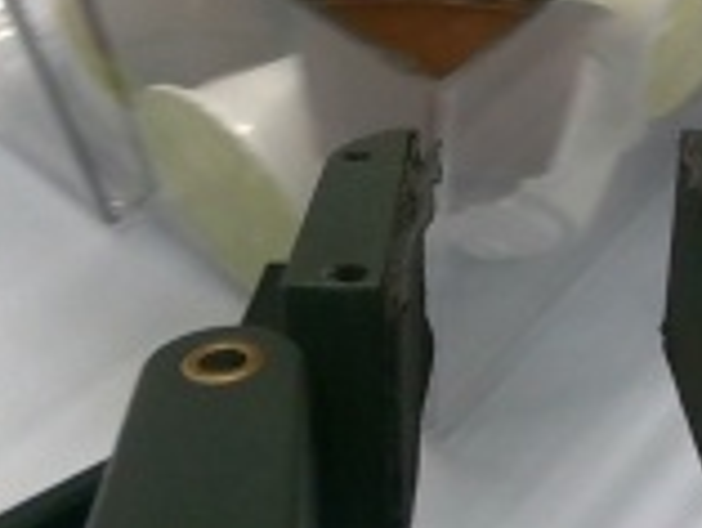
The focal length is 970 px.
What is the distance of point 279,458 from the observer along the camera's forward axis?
0.06 m

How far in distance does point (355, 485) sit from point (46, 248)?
164mm

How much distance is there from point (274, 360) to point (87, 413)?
0.448 ft

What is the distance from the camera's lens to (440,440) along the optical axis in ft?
0.62

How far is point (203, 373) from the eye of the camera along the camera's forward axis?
73 millimetres

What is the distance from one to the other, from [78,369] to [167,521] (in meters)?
0.15

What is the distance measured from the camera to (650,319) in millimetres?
200

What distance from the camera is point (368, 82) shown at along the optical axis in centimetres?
11.3

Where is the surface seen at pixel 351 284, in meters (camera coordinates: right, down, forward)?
(0.000, 0.002, 0.078)

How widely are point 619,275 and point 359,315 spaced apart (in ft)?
0.47

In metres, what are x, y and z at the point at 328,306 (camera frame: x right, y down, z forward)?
(-0.001, 0.003, 0.077)

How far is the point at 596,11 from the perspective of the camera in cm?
12.8

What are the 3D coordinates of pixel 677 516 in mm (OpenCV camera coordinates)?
(61, 47, 174)

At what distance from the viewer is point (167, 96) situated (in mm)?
166

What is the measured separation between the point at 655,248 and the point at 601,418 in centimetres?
4.5

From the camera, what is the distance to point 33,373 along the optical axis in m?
0.21

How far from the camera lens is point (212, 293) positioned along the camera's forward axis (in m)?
0.21
